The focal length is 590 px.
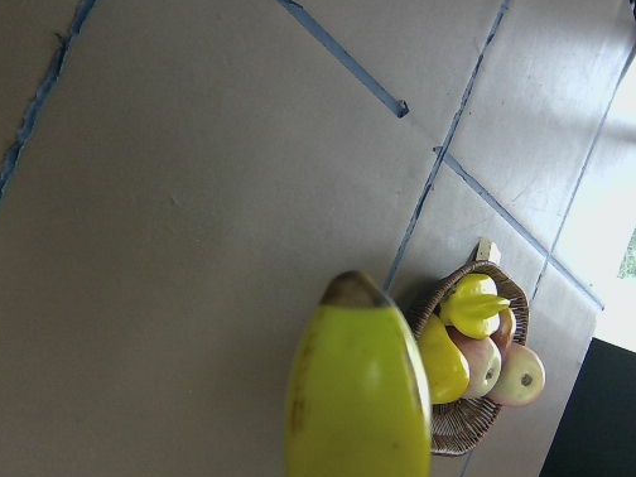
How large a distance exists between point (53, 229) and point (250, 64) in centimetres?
17.3

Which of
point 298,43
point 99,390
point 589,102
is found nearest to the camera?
point 99,390

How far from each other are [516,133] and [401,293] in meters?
0.266

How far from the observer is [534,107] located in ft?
2.479

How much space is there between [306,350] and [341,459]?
2.1cm

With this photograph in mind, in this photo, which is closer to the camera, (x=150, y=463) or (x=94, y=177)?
(x=94, y=177)

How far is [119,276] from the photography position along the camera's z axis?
0.375 m

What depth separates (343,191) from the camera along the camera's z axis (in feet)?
1.702

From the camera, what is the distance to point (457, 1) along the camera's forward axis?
571 mm

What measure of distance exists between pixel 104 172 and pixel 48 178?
0.110 ft

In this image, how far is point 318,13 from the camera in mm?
441

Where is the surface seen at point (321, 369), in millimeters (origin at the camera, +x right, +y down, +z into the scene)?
(1, 24, 108)

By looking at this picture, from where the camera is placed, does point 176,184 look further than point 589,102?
No

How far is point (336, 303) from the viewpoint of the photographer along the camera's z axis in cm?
11.8

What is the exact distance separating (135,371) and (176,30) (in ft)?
0.753

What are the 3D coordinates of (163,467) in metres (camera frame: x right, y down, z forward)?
(-0.118, 0.174, 0.448)

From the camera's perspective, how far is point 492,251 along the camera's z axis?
2.493 feet

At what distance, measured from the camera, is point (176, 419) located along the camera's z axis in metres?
0.445

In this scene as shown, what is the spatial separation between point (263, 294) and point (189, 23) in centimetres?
21.8

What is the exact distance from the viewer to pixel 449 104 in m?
0.609

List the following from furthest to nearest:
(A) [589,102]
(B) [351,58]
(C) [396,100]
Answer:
(A) [589,102], (C) [396,100], (B) [351,58]

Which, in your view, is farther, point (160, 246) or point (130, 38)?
point (160, 246)

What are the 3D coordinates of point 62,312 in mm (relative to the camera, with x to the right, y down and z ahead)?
(-155, 45, 352)
